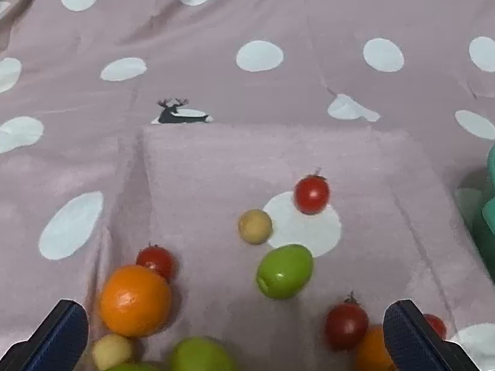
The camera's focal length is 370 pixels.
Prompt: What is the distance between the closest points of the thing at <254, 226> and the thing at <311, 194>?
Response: 3.8 cm

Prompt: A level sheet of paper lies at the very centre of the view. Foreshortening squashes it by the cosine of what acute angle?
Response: 47°

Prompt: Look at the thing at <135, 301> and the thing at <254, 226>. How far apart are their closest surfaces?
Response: 7.8 cm

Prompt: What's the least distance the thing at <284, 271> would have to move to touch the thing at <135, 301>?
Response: 5.9 cm

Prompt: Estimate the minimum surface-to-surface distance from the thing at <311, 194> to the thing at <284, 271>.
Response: 6.0 cm

